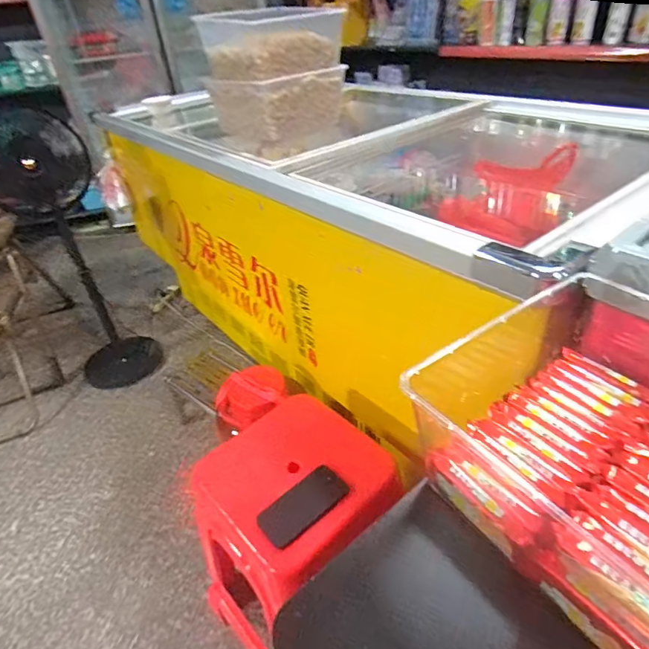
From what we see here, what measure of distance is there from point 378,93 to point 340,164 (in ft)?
5.663

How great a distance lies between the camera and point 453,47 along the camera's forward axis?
2048mm

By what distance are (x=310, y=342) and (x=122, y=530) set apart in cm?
74.5

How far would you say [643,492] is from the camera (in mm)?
339

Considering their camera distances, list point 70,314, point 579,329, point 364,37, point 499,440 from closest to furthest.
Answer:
point 499,440, point 579,329, point 70,314, point 364,37

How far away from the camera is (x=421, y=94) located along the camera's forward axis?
235.9cm

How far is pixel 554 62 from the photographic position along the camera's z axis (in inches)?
69.23

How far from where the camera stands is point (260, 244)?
114.6cm

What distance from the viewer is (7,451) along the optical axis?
150.8cm

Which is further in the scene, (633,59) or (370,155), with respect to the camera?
(633,59)

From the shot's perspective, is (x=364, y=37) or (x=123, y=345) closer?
(x=123, y=345)

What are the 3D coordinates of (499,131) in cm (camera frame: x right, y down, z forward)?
(77.7, -86.0, 198.3)

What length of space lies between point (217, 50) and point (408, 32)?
1.462m

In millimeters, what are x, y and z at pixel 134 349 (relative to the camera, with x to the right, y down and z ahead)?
(-780, 100, 1877)

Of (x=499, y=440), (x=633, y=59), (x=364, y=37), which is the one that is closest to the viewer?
(x=499, y=440)

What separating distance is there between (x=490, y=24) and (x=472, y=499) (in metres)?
2.109

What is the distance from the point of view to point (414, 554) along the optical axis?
444 mm

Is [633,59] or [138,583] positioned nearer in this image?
[138,583]

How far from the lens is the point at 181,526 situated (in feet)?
4.149

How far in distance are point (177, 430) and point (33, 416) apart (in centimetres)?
54.9

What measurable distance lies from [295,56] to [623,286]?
947 millimetres

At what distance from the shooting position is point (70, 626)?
107.7 cm

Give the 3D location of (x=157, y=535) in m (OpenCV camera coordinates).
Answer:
(-0.452, 0.571, 1.246)
